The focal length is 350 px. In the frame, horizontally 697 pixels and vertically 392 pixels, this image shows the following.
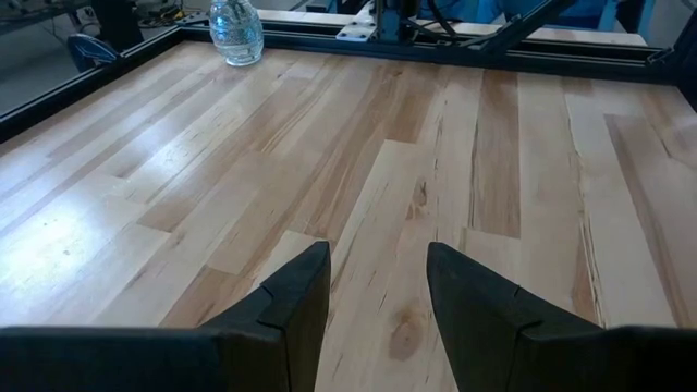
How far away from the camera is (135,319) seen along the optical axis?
0.23m

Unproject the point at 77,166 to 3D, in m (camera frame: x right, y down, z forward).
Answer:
(-0.276, -0.034, 0.353)

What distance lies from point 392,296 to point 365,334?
3.2 centimetres

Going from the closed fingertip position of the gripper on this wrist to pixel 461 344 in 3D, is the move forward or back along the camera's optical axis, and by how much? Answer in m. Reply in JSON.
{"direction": "back", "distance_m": 0.028}

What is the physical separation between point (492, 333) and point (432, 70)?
46.5 centimetres

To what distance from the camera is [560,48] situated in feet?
1.55

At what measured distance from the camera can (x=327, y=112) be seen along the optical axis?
16.05 inches

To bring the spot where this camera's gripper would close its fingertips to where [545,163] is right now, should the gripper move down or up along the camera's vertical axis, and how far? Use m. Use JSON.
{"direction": "up", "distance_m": 0.052}

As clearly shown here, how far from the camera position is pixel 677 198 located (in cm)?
28.6

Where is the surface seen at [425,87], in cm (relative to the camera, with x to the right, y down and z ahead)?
(9.4, -14.0, 44.3)

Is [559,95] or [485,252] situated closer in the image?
[485,252]

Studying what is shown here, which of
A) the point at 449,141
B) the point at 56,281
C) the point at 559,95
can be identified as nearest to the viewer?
the point at 56,281

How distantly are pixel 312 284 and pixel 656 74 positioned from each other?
21.08 inches

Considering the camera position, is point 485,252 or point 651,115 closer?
point 485,252

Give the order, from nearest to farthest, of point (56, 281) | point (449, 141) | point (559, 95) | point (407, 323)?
point (407, 323)
point (56, 281)
point (449, 141)
point (559, 95)

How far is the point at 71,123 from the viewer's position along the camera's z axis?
0.42 meters

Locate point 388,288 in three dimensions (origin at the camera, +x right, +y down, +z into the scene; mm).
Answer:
(25, 59, 237)

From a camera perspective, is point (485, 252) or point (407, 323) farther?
point (485, 252)

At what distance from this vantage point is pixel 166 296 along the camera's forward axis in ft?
0.78

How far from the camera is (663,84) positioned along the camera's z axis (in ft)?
1.39

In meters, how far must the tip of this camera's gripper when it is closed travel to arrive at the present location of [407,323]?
0.12

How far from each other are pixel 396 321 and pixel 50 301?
236mm

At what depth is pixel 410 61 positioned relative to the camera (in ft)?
1.65

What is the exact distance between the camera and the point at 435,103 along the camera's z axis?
41.2 cm

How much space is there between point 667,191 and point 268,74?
0.46 meters

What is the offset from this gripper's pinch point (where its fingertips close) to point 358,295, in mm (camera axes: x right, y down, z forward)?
(-5, 45, 124)

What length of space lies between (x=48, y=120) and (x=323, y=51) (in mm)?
369
